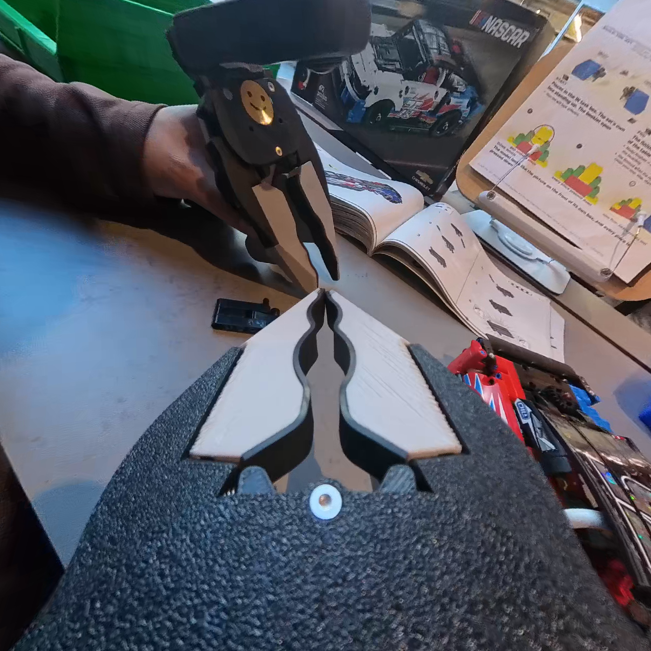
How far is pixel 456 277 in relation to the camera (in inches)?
13.40

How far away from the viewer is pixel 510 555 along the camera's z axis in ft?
0.150

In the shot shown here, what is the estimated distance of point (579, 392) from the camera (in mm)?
228

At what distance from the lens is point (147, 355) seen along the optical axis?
170 millimetres

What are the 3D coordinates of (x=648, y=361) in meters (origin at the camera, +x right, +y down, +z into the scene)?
(0.509, 0.055, 0.441)

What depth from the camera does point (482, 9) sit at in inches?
16.19

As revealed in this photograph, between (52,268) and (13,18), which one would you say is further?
(13,18)

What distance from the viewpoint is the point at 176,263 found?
22.1cm

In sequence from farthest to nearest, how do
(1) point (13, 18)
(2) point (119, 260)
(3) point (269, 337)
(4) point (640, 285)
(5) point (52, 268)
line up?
1. (4) point (640, 285)
2. (1) point (13, 18)
3. (2) point (119, 260)
4. (5) point (52, 268)
5. (3) point (269, 337)

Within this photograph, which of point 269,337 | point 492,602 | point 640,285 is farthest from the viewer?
point 640,285

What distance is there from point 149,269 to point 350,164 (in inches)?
16.95

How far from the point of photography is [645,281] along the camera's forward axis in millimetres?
389

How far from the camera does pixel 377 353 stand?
0.308 feet

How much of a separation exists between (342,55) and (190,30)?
0.091m

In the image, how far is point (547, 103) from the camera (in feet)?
1.317

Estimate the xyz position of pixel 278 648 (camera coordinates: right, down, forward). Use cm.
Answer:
(-0.6, 4.2, 3.8)

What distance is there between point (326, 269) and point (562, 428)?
0.219 m

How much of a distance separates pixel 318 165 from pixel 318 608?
0.261 m

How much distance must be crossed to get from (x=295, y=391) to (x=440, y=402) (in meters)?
0.040

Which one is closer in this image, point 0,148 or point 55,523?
point 55,523

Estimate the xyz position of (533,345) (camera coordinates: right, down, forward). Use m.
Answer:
(0.251, 0.023, 0.338)

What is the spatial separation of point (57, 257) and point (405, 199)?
0.380 m
